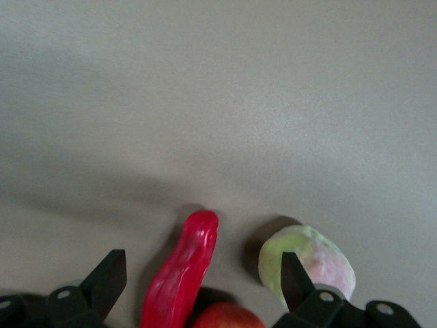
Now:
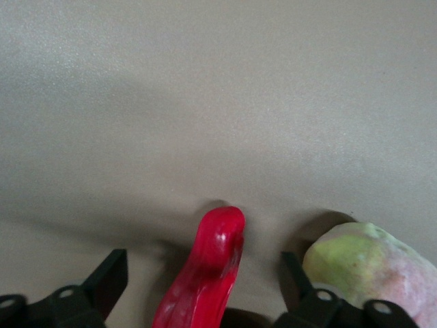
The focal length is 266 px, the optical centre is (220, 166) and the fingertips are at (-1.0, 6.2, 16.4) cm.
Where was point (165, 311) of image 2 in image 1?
[156, 286]
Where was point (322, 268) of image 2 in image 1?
[271, 258]
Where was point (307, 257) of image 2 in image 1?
[263, 250]
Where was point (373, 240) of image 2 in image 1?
[307, 239]
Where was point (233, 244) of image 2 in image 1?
[209, 239]
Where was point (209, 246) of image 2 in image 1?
[191, 239]
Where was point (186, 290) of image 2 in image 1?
[172, 271]
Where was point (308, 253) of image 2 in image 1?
[263, 246]
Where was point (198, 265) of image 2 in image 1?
[183, 253]
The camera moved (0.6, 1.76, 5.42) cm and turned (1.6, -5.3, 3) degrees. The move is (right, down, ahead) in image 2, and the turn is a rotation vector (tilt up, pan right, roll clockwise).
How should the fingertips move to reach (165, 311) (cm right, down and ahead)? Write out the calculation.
Same point in image 1: (156, 286)
Lens distortion: small
With the camera's turn undone = (156, 286) rotated by (-1.6, 5.3, -3) degrees = (187, 296)
Disparity in x = 187 - 165 = 22 px
Pixels from centre = 187 - 220 = -33 px
Depth = (focal length × move right - pixels from centre × move ahead) / disparity = (266 × 0.6 - (-33) × 5.42) / 22 = (159.6 - (-178.86)) / 22 = 338.46 / 22 = 15.4 cm
Right of the camera = (x - centre x) × depth / focal length = (165 - 220) × 15.4 / 266 = -3.2 cm
Down from the camera = (y - centre y) × depth / focal length = (311 - 166) × 15.4 / 266 = 8.4 cm
From the fingertips = (right, down, depth) - fingertips = (-3.2, 8.4, 15.4) - (-1.0, 6.2, 16.4) = (-2.2, 2.2, -1.0) cm
If I closed now, would that point be between the fingertips? no
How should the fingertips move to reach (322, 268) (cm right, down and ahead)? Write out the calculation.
Same point in image 1: (271, 258)
Lens distortion: small
With the camera's turn undone = (271, 258) rotated by (-1.6, 5.3, -3) degrees = (303, 265)
Disparity in x = 303 - 322 = -19 px
Pixels from centre = 303 - 220 = 83 px
Depth = (focal length × move right - pixels from centre × move ahead) / disparity = (266 × 0.6 - 83 × 5.42) / (-19) = (159.6 - 449.86) / (-19) = -290.26 / (-19) = 15.3 cm
Right of the camera = (x - centre x) × depth / focal length = (322 - 220) × 15.3 / 266 = 5.9 cm
Down from the camera = (y - centre y) × depth / focal length = (268 - 166) × 15.3 / 266 = 5.9 cm
From the fingertips = (right, down, depth) - fingertips = (5.9, 5.9, 15.3) - (-1.0, 6.2, 16.4) = (6.9, -0.3, -1.1) cm
If I closed now, would that point be between the fingertips? no
